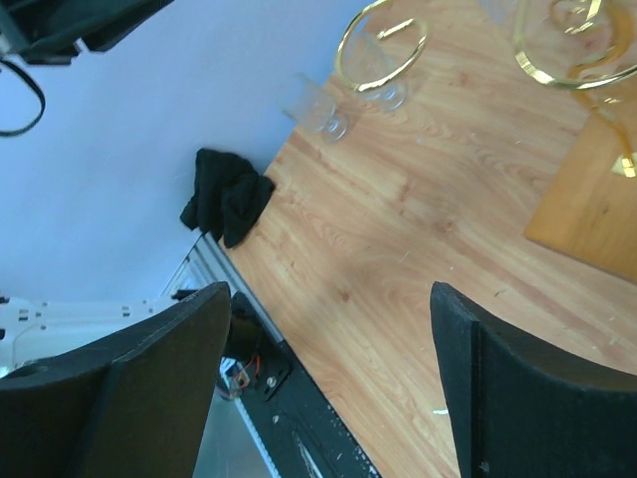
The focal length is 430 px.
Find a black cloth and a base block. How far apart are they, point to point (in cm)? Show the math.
Black cloth: at (233, 190), depth ≈ 79.0 cm
Base block: at (607, 217), depth ≈ 41.3 cm
Offset in the image plane ≈ 46.4 cm
Depth offset = 79.0 - 41.3 = 37.7 cm
Total distance = sqrt(offset in the image plane^2 + depth offset^2) = sqrt(46.4^2 + 37.7^2) = 59.8 cm
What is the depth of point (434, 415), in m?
0.472
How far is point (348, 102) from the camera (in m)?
0.753
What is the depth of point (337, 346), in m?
0.586
